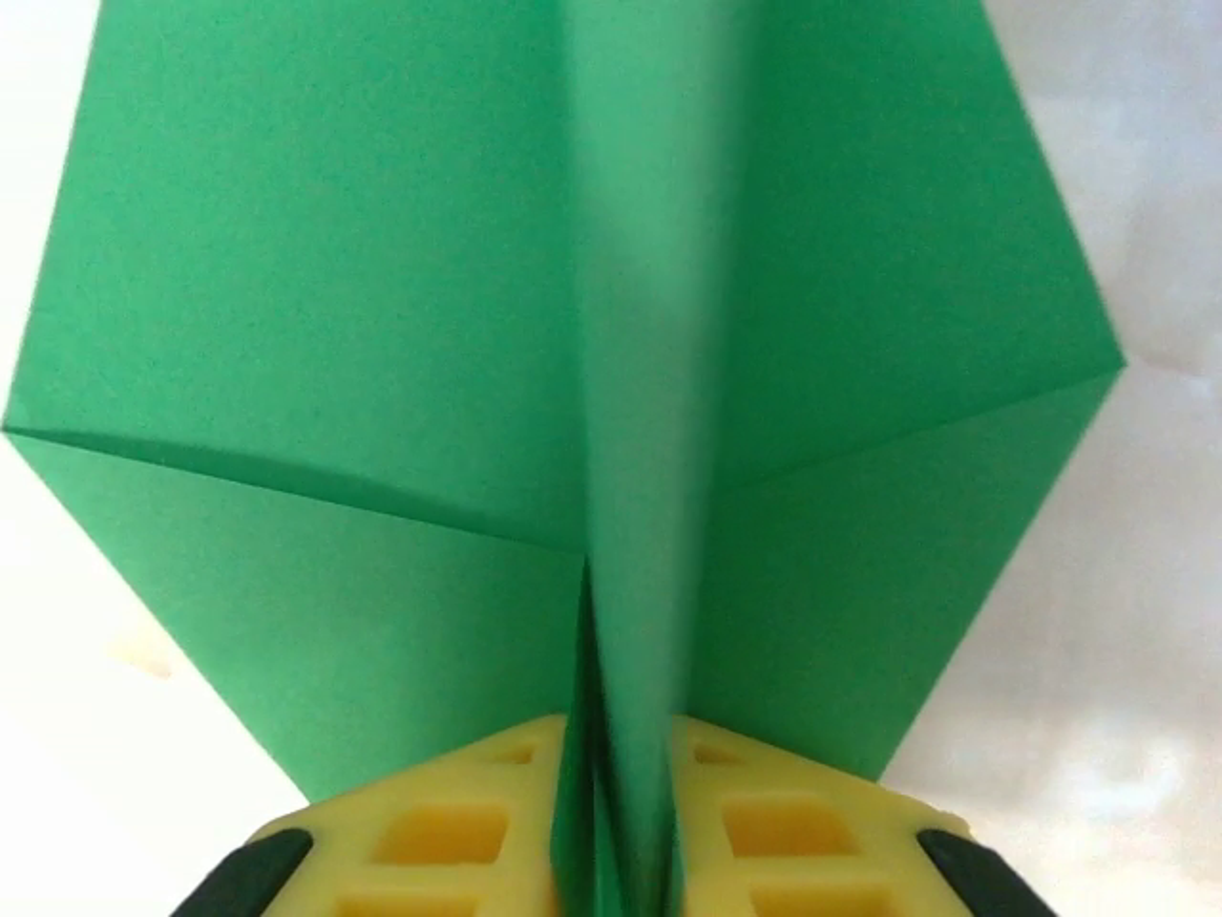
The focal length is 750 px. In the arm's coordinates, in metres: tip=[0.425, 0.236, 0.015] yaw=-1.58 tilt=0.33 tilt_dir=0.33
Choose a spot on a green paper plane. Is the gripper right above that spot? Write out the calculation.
Green paper plane: at (346, 287)
Spot straight below the gripper: (616, 750)
Gap right in the image ≈ -0.031 m
Gap up in the image ≈ 0.056 m
Image right, in the arm's axes = (cos(yaw), sin(yaw)) = (cos(-1.58), sin(-1.58)) = (-0.009, -1.000)
Image up, in the arm's axes = (-sin(yaw), cos(yaw)) = (1.000, -0.009)
Move = gap right × image right + gap up × image up = -0.031 × (-0.009, -1.000) + 0.056 × (1.000, -0.009) = (0.056, 0.030) m
New position = tip + move = (0.425, 0.236) + (0.056, 0.030) = (0.481, 0.266) m
Length of the move = √(0.056² + 0.030²) = 0.064 m
Lined up (within 0.02 m)? 0.064 ≥ 0.02, so no
